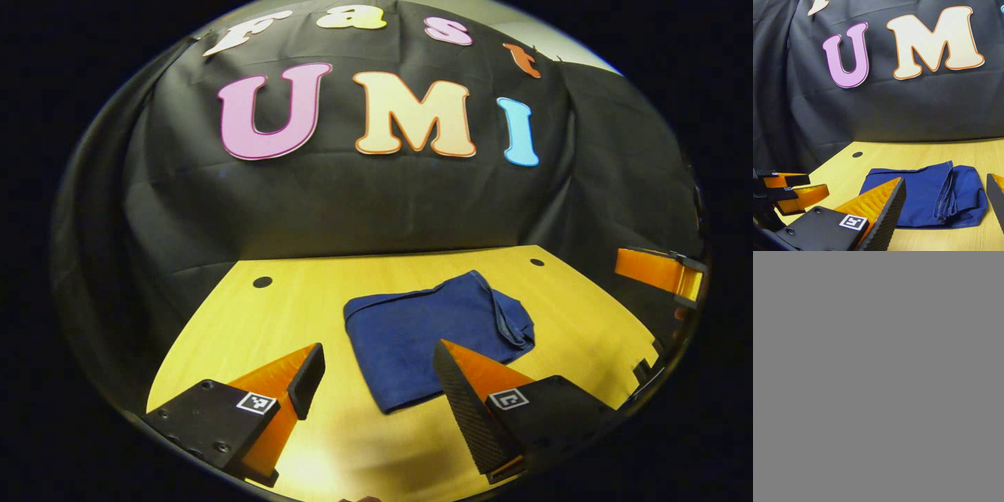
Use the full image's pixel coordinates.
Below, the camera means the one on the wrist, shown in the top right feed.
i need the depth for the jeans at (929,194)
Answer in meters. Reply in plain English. The camera sees the jeans at (929,194) at a depth of 0.410 m.
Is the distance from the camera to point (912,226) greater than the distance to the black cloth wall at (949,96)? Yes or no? no
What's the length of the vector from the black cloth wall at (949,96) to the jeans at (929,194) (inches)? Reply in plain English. The actual distance between the black cloth wall at (949,96) and the jeans at (929,194) is close to 17.8 in.
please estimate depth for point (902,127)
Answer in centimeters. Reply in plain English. The estimated depth of point (902,127) from the camera is 78.1 cm.
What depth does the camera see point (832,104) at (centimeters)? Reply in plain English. Point (832,104) sits 87.6 cm from the camera.
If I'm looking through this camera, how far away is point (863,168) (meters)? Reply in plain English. From where the picture was taken, point (863,168) is about 0.670 m away.
